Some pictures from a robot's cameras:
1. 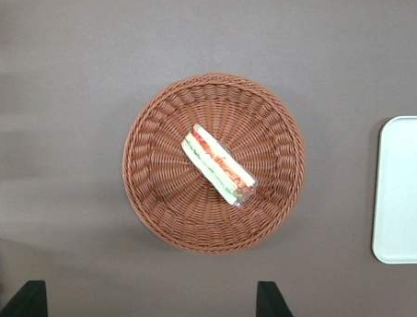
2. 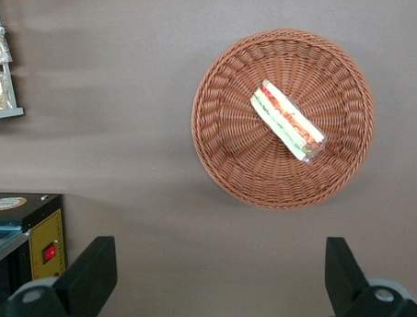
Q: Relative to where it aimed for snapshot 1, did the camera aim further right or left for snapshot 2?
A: left
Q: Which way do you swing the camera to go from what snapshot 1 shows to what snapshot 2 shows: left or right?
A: left
